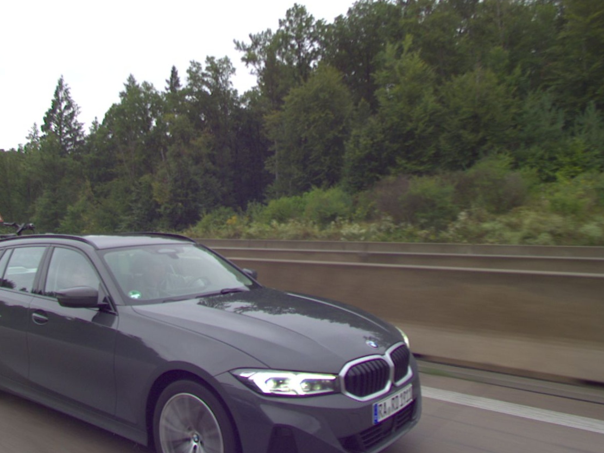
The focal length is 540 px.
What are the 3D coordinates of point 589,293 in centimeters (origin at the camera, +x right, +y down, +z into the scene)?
(264, 61, 558)

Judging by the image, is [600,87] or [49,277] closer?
[49,277]

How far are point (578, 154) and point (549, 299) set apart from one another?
3920cm

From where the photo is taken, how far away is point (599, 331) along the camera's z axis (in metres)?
5.51

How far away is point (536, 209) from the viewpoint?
97.5ft

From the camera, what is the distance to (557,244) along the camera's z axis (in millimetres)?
26053

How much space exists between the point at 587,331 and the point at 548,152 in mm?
40848

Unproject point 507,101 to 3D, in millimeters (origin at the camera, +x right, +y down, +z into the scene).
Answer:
(16566, -10064, 47932)

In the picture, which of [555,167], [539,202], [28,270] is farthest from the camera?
[555,167]

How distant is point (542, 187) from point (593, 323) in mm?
35850

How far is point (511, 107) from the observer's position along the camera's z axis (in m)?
47.6

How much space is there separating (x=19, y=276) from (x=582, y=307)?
596 centimetres

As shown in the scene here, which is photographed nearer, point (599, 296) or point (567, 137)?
point (599, 296)

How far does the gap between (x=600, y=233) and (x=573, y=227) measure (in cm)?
137

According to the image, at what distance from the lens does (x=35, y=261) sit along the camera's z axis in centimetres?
629

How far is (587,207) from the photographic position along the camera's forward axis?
28168mm

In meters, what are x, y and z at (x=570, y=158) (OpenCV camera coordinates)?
(18.52, -4.68, 41.53)

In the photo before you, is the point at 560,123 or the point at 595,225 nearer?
the point at 595,225

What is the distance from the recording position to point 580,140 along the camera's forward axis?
47.0 metres

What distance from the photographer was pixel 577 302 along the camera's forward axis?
5.61 m

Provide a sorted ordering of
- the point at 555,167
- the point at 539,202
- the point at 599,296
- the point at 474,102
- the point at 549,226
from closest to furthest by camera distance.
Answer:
the point at 599,296
the point at 549,226
the point at 539,202
the point at 555,167
the point at 474,102

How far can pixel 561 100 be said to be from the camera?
48.4 metres

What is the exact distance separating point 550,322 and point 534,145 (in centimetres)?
4046
